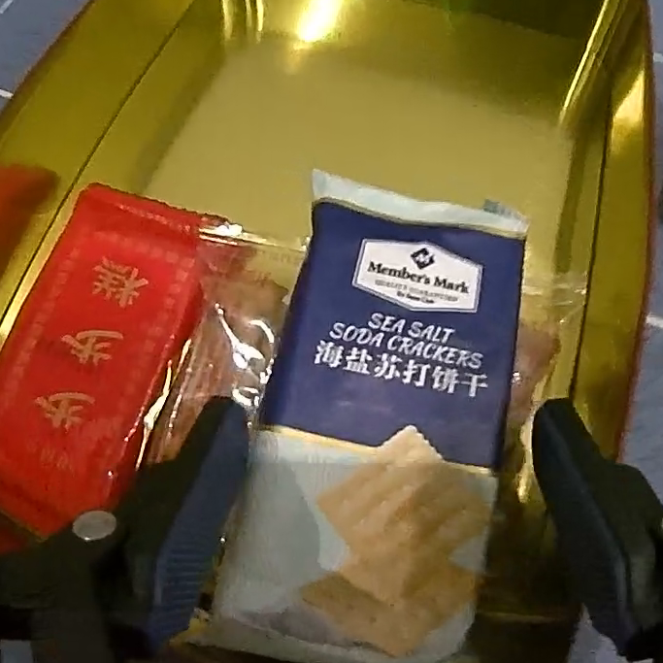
In reality, the navy cracker packet is 5.2 cm wide.
